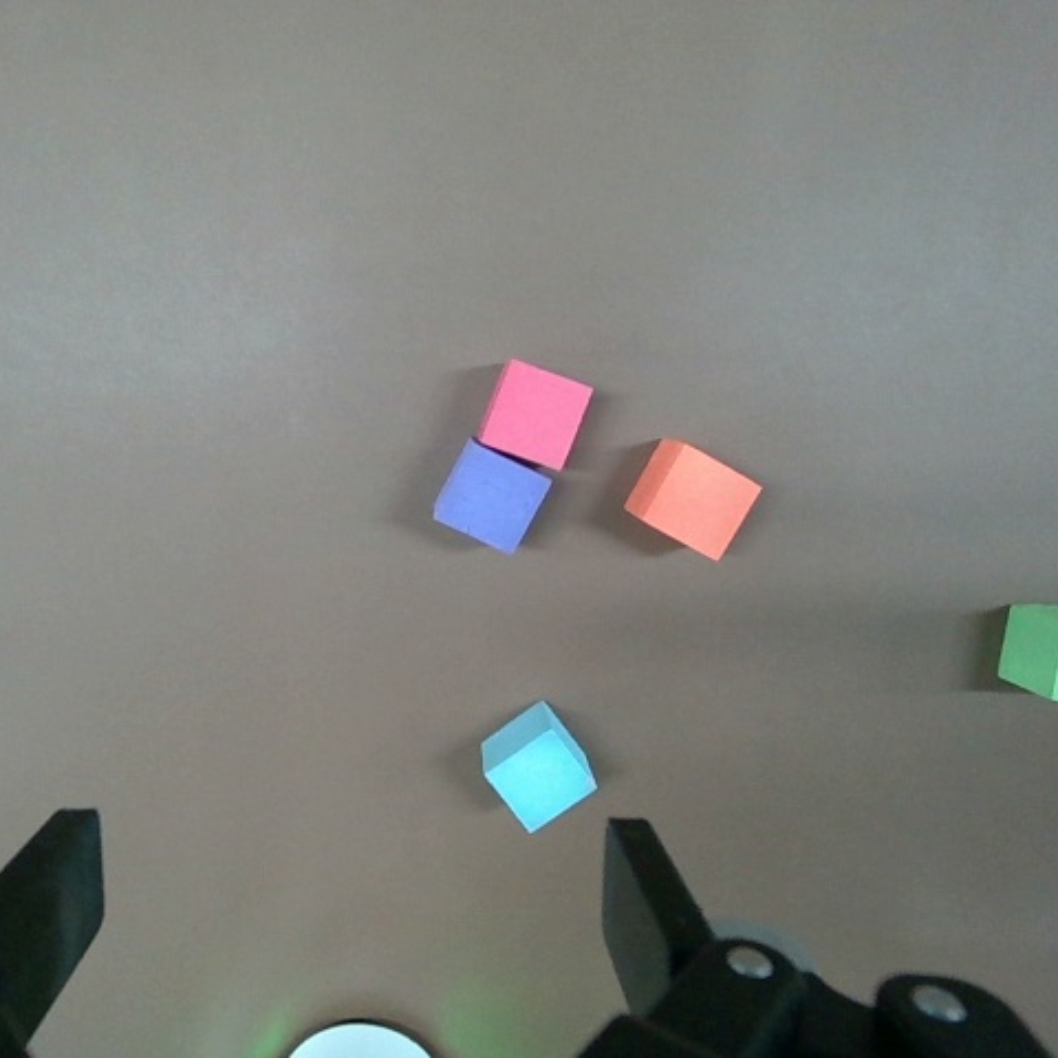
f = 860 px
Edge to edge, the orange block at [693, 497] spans 8 cm.
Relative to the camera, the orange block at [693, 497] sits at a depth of 59 cm.
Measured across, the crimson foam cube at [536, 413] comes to 6 cm.
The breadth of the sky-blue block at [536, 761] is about 7 cm.
